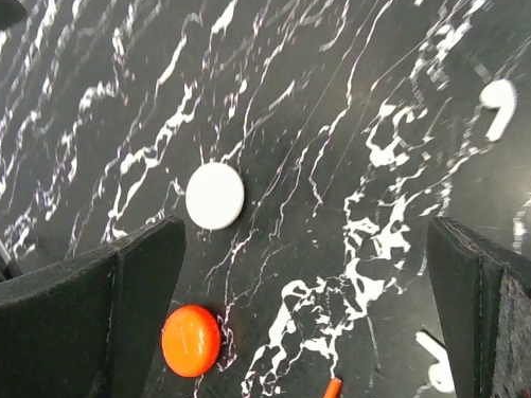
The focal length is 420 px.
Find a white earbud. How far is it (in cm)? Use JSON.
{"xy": [499, 94], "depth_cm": 23.1}
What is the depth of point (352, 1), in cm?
29.1
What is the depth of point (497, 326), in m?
0.091
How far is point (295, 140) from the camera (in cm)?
29.8
